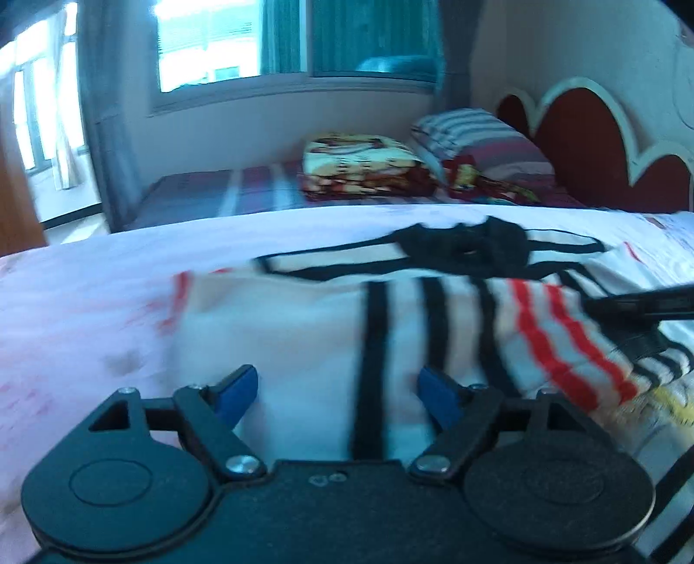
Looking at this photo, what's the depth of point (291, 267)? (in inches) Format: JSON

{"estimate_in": 9.4}

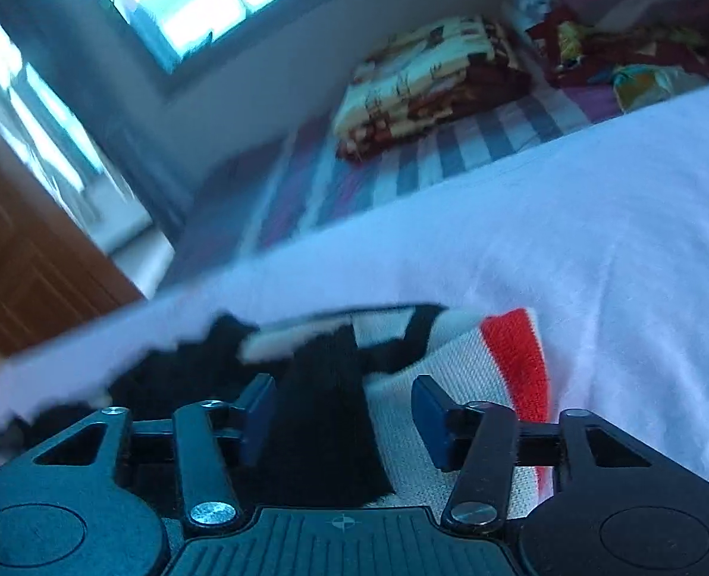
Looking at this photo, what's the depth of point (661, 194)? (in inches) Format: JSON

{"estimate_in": 7.9}

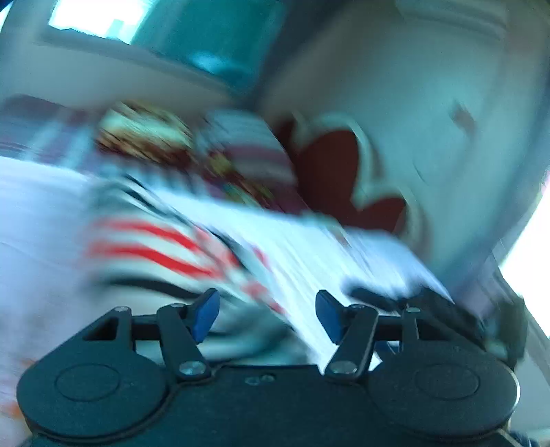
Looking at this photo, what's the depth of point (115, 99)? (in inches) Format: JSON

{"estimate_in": 48.2}

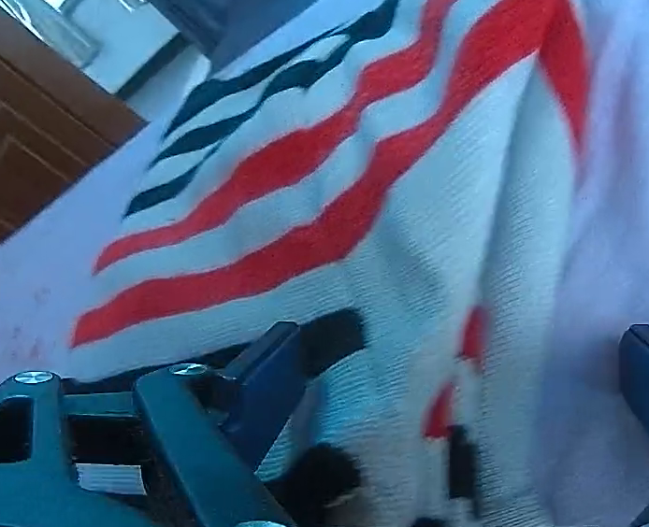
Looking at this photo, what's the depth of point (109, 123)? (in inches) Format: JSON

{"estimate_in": 101.3}

